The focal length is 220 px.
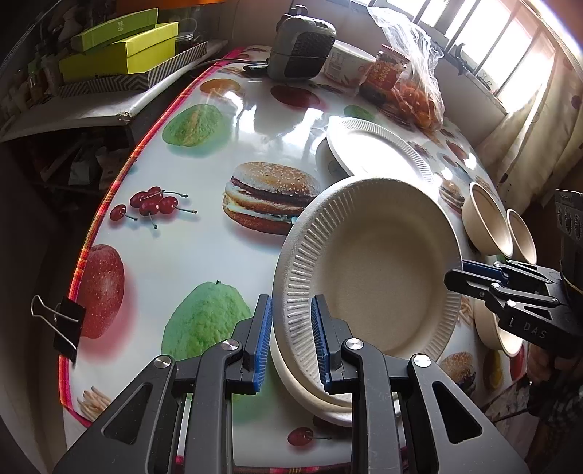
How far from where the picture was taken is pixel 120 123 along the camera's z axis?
22.8 centimetres

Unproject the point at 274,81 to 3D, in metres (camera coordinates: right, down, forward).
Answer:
(-0.027, -0.288, 0.319)

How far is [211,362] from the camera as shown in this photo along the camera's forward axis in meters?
0.068

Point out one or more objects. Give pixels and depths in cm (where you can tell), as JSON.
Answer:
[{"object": "grey heater", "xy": [302, 47]}, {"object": "flat white plate", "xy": [375, 150], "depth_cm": 27.7}, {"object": "cream deep paper plate", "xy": [379, 270], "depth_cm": 15.4}, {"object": "binder clip", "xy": [62, 321]}]

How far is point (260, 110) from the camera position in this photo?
0.264 m

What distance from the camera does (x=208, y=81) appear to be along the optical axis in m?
0.277

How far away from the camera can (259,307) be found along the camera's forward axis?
4.23 inches

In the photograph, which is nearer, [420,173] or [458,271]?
[458,271]

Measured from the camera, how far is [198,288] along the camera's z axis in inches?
6.05

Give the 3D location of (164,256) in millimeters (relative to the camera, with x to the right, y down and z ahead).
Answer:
(-99, 9, 156)

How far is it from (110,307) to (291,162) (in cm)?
22.2

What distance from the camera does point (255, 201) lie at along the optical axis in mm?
198

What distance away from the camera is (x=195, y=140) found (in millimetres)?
214

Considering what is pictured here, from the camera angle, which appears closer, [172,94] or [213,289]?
[213,289]

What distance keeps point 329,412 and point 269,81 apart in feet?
1.476

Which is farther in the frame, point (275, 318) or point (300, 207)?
point (300, 207)

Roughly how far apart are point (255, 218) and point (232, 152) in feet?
0.282

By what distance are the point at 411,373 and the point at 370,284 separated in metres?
0.092
